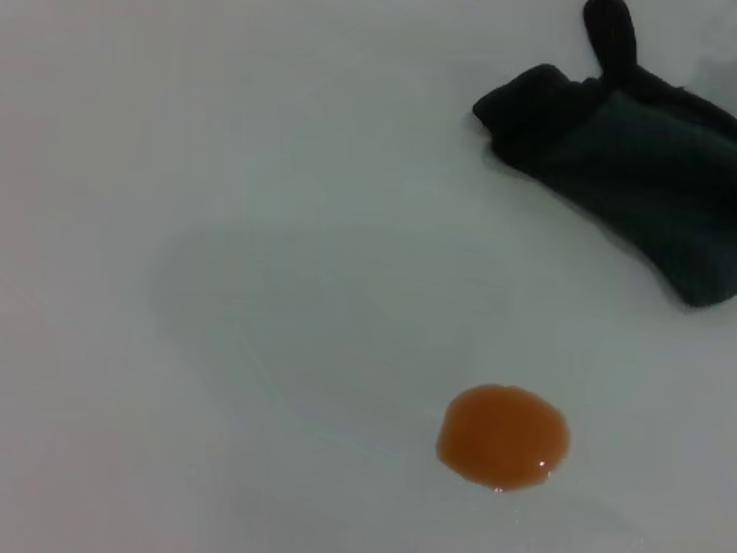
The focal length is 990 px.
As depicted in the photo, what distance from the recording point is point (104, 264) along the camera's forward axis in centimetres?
28.2

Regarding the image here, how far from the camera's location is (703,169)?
320 millimetres

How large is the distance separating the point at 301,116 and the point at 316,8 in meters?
0.06

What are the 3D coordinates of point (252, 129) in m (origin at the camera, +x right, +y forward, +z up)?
(-0.038, 0.327, 0.048)

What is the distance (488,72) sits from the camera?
371mm

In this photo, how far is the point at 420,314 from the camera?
0.29m

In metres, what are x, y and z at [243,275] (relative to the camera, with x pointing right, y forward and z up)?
(-0.036, 0.289, 0.000)

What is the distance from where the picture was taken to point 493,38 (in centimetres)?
38.4

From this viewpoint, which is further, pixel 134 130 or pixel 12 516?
pixel 134 130

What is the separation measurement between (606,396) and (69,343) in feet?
0.50

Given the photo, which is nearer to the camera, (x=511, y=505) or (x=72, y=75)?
(x=511, y=505)

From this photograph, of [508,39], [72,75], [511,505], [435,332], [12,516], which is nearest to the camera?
[12,516]

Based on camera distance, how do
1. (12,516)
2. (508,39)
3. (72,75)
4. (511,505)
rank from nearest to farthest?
1. (12,516)
2. (511,505)
3. (72,75)
4. (508,39)

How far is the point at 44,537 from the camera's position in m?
0.23

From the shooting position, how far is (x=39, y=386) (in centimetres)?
25.4

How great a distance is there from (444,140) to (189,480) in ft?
0.51

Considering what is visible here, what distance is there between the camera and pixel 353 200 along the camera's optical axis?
12.47 inches

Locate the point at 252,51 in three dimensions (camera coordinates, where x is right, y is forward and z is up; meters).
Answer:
(-0.040, 0.351, 0.079)

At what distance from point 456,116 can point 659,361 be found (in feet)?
0.37

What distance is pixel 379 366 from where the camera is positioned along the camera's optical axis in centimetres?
27.9

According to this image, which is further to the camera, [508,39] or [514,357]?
[508,39]

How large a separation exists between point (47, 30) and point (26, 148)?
0.06 meters

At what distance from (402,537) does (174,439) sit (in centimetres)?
6.3
